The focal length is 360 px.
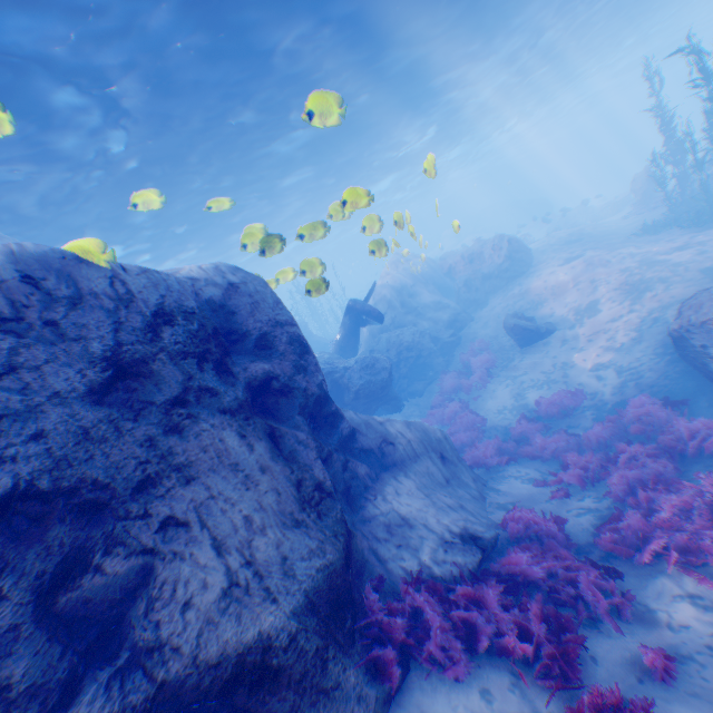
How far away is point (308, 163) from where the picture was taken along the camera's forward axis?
72.6 feet

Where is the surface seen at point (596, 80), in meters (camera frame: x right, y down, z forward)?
(26.79, -30.77, 39.78)

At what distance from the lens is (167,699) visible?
3611 millimetres

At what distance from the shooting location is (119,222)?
1766cm

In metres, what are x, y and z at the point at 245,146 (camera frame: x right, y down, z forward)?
(-5.18, -9.81, 16.66)

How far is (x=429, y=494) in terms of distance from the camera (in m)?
7.85

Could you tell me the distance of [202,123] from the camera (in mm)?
13508

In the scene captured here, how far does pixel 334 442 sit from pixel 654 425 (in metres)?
7.88

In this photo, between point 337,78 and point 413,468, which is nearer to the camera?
point 413,468

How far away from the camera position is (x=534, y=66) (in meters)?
25.4

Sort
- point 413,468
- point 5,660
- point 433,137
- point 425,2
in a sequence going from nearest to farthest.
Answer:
1. point 5,660
2. point 413,468
3. point 425,2
4. point 433,137

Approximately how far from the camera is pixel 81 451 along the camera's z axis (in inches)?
155

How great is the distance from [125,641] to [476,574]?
15.7ft

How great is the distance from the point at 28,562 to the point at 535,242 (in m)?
29.7

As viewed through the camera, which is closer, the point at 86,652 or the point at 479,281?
the point at 86,652

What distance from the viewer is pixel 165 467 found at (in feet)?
14.2

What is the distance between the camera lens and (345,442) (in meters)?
7.98

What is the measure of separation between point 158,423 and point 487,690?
511cm

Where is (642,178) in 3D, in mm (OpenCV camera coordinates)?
(19864, -12352, 24781)

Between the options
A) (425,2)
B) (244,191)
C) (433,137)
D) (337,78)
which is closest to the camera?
(425,2)

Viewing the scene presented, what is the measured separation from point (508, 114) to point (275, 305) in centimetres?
3948

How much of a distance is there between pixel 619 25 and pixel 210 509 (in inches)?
1567

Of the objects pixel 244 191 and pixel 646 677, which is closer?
pixel 646 677
